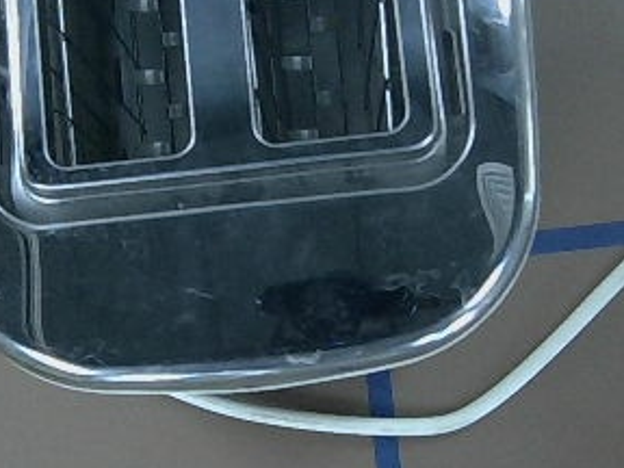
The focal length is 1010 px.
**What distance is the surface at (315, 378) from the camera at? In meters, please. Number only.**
0.250

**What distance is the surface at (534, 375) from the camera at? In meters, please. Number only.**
0.420

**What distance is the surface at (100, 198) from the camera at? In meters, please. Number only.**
0.247

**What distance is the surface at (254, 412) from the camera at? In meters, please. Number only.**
0.413

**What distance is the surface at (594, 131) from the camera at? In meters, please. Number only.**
0.437

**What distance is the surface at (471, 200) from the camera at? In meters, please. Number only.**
0.245

